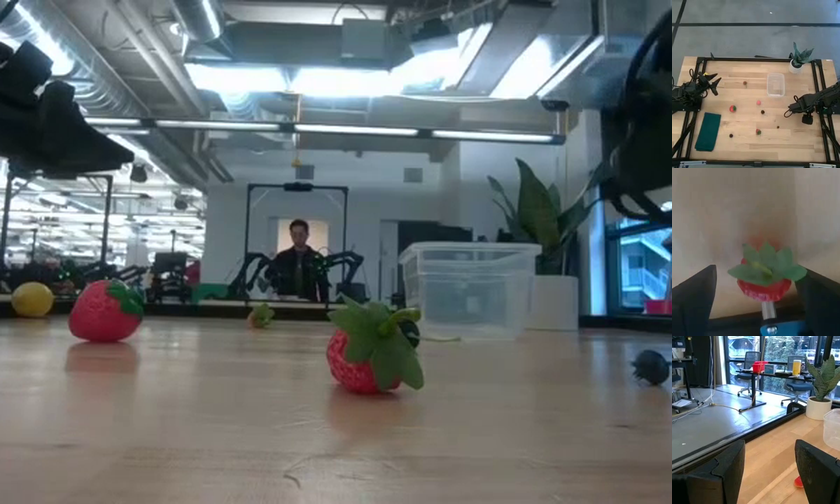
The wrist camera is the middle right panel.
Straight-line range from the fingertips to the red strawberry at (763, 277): 17 millimeters.
